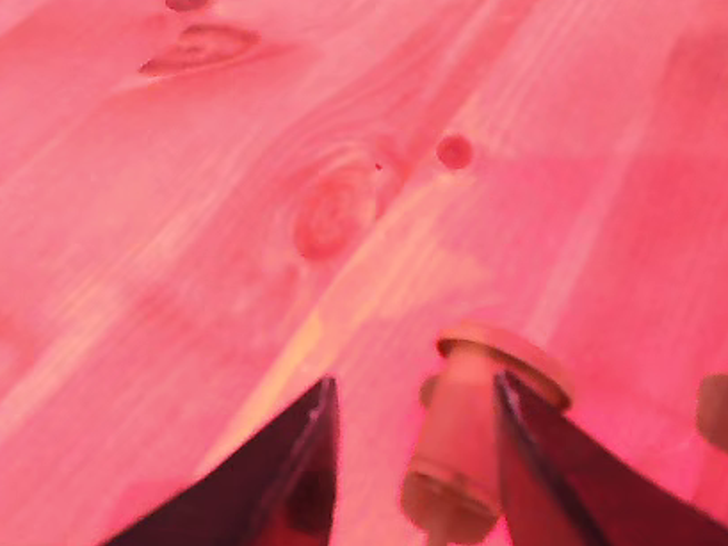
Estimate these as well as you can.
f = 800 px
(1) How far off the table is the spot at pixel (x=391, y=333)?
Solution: 0.0 cm
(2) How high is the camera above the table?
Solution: 16.6 cm
